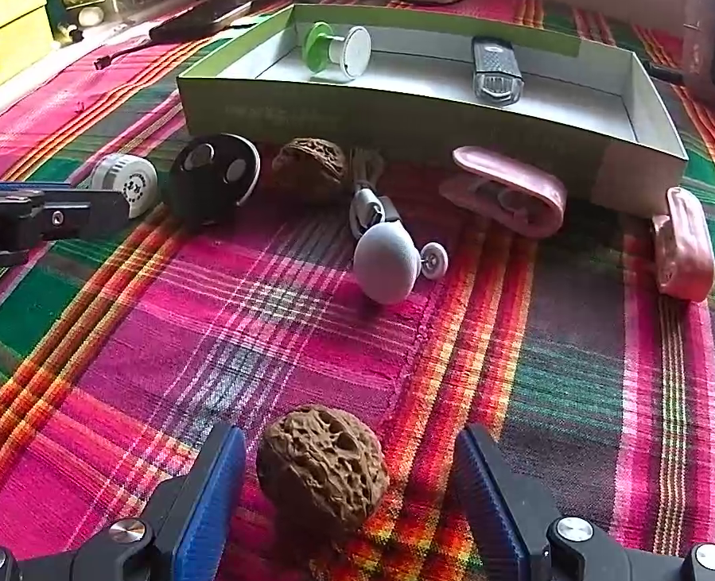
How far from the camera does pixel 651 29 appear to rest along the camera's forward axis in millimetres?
464

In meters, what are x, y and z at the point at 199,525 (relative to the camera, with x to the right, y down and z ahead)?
(-0.028, 0.042, 0.078)

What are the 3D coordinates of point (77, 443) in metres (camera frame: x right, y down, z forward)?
(-0.084, 0.045, 0.125)

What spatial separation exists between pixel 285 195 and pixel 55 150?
0.563 feet

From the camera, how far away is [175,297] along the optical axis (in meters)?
0.166

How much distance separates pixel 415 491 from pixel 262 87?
0.181m

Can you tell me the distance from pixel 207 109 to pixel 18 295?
0.418 ft

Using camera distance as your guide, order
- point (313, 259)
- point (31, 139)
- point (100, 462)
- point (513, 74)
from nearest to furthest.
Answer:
point (100, 462) < point (313, 259) < point (513, 74) < point (31, 139)

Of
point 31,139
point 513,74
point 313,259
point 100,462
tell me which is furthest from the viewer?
point 31,139

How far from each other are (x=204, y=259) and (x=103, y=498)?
96 mm

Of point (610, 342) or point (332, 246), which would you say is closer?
point (610, 342)

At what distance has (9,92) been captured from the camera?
0.373 metres

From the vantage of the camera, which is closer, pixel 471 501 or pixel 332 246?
pixel 471 501

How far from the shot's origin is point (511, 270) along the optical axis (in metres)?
0.172

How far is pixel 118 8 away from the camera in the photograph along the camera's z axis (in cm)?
50.1

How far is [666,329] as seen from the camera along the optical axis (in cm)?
15.2

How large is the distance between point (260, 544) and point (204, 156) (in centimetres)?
14.4

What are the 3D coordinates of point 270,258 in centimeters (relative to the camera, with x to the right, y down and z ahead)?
(-3.2, -1.2, 17.8)

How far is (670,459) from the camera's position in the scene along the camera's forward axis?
11.8 cm

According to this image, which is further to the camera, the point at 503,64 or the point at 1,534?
the point at 503,64

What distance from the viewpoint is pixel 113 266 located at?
0.178m

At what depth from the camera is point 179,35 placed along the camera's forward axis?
0.380m

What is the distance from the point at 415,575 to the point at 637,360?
10.0 cm
